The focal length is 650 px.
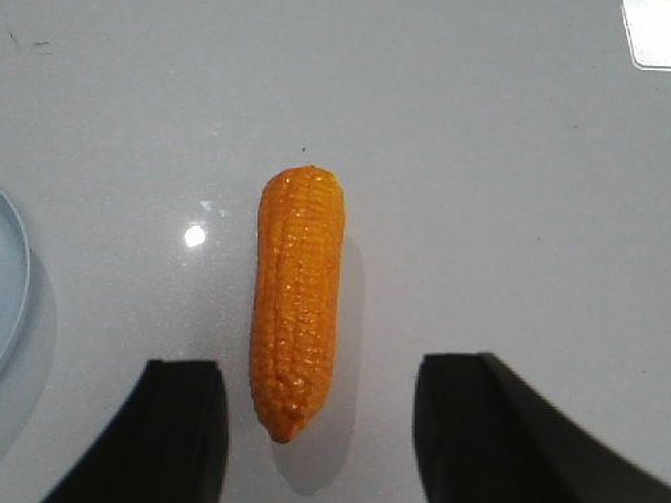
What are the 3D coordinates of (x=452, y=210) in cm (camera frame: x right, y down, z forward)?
(6.5, -2.3, 36.6)

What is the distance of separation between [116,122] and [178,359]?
160 mm

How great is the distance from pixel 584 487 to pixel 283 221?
0.244 m

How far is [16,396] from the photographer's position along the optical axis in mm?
312

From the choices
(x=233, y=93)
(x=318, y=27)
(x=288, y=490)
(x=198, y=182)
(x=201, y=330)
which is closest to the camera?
(x=288, y=490)

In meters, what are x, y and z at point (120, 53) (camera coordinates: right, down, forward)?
(-0.142, -0.131, 0.424)

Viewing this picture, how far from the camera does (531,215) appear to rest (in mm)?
365

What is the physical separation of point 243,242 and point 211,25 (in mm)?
174

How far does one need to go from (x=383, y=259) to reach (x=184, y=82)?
17.8 cm

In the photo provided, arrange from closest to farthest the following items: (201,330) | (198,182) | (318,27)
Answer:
(201,330), (198,182), (318,27)

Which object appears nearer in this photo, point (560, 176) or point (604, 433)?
point (604, 433)

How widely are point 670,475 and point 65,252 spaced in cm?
31.5

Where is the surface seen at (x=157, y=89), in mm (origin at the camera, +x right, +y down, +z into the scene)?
(-113, -104, 409)

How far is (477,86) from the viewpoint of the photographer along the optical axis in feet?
1.350

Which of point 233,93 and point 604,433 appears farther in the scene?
point 233,93

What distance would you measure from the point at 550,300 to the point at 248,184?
175 millimetres

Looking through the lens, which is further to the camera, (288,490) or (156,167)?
(156,167)

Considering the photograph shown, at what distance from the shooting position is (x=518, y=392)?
99 mm

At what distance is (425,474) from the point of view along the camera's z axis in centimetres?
10.7

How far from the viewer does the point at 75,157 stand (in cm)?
38.2

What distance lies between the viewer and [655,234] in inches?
14.15

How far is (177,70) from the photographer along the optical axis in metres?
0.417

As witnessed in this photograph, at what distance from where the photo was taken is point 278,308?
290 mm
